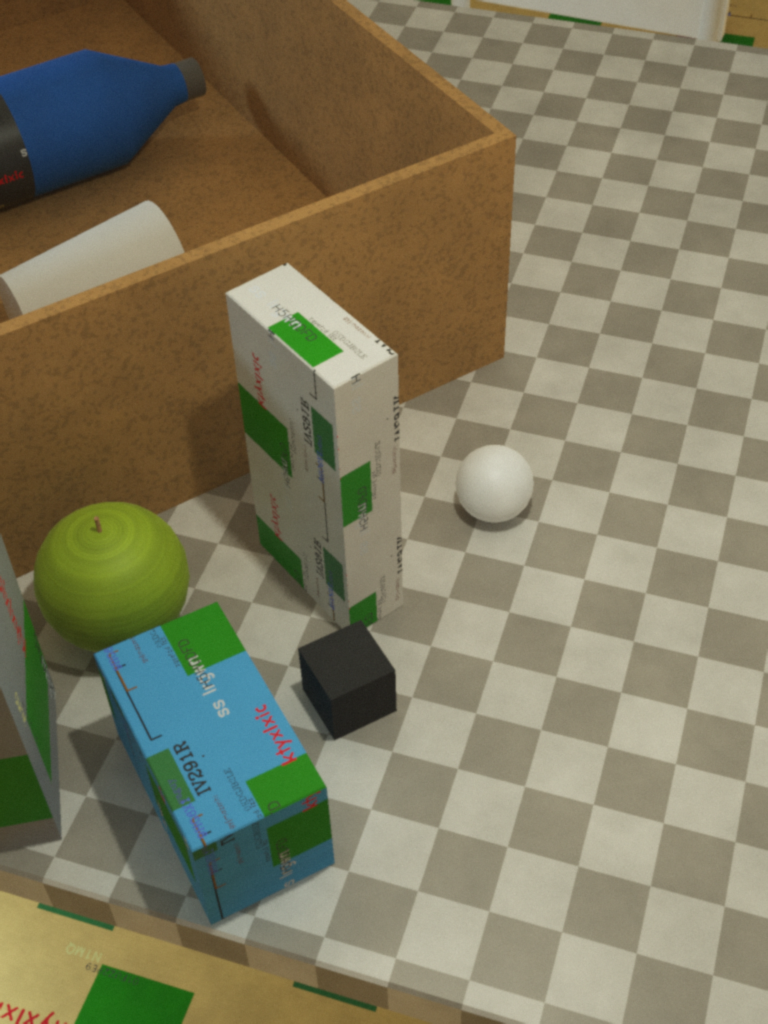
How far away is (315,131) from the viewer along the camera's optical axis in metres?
1.007

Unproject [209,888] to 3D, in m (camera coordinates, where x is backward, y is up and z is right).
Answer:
(-0.631, -0.172, -0.080)

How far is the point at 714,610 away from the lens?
0.774 m

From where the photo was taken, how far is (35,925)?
1.661 meters

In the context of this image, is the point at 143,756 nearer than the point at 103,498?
Yes

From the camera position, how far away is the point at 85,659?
761mm

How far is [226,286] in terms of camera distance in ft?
2.447

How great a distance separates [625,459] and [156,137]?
489 mm

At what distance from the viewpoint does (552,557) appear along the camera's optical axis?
0.803 m

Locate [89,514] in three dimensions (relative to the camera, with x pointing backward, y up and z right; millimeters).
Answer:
(-733, -1, -156)

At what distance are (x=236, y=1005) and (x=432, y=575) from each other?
3.203 ft

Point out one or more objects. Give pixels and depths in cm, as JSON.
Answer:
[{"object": "ball", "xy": [494, 483], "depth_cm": 78.9}]

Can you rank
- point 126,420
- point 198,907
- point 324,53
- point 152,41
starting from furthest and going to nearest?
point 152,41 → point 324,53 → point 126,420 → point 198,907

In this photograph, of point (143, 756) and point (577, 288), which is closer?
point (143, 756)

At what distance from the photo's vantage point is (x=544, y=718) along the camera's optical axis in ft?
2.392

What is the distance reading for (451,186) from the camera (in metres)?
0.790

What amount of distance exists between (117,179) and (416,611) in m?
0.476

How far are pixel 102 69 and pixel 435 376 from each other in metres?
0.355
